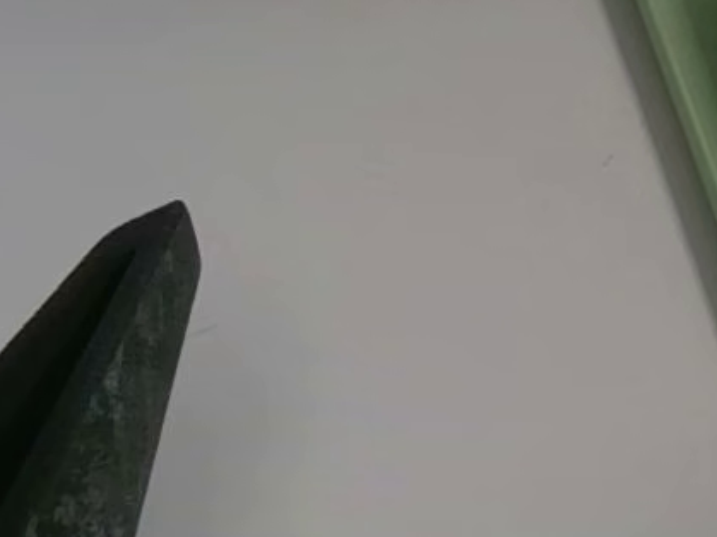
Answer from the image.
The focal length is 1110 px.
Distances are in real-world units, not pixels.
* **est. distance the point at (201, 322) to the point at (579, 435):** 10.4 cm
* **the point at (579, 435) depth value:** 28.8 cm
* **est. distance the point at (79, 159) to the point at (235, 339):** 6.7 cm
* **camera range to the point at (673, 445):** 28.8 cm
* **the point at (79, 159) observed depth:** 31.5 cm
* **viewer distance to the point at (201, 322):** 29.9 cm
